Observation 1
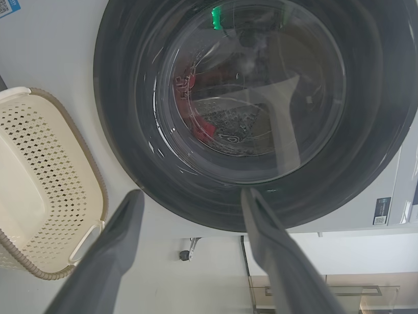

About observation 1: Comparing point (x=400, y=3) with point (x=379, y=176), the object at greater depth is point (x=379, y=176).
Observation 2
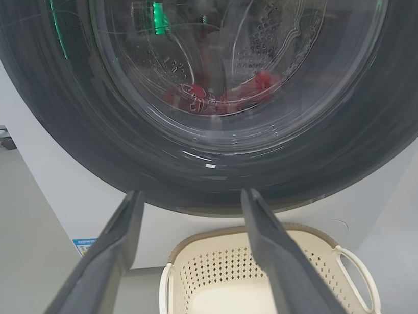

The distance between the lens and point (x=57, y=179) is 34.3 centimetres.
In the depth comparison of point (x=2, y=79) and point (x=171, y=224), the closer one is point (x=2, y=79).
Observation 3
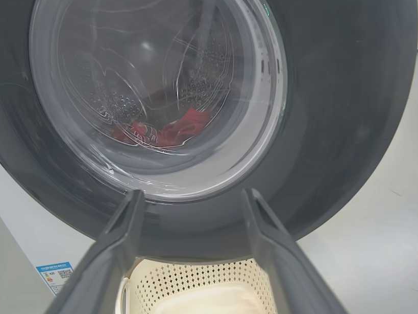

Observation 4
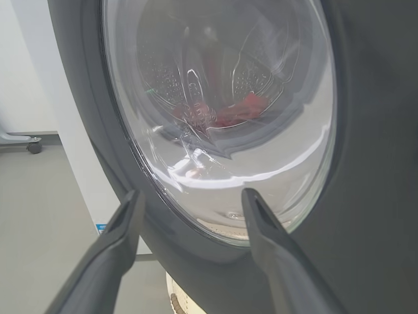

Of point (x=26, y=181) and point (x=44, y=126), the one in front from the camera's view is point (x=26, y=181).
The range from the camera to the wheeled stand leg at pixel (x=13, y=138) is 98.8 centimetres.
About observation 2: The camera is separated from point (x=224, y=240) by 41.7 centimetres.
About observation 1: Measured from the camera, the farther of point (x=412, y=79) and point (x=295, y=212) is point (x=295, y=212).
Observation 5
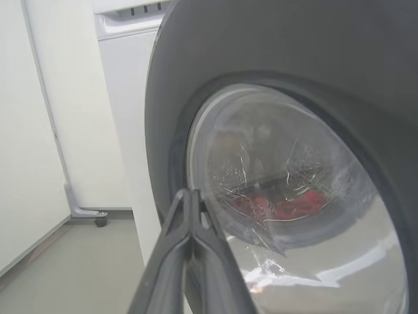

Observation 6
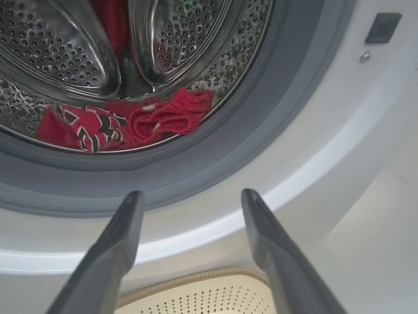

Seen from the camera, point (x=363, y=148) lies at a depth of 25.0 centimetres.
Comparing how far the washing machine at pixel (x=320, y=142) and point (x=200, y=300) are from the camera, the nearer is the washing machine at pixel (x=320, y=142).
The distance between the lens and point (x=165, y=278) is 32.2 centimetres.
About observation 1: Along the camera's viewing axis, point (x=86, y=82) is 39.2 centimetres out.
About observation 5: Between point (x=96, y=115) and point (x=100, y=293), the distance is 67.7 centimetres.
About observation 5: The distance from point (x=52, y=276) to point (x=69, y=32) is 90.9 centimetres.
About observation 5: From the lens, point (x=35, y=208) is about 94.9 centimetres away.
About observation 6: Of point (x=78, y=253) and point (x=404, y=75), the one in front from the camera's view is point (x=404, y=75).
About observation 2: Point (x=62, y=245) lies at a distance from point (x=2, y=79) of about 44.2 centimetres.
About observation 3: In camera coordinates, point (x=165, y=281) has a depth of 48.3 centimetres.
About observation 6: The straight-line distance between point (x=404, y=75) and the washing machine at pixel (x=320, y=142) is 8.2 centimetres.
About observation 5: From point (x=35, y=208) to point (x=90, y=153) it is 31.5 centimetres.
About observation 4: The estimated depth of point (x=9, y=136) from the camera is 98.8 centimetres.
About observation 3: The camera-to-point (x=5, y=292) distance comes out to 52.1 centimetres.
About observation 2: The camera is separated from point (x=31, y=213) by 63.2 centimetres.
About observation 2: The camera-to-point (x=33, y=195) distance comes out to 68.4 centimetres.
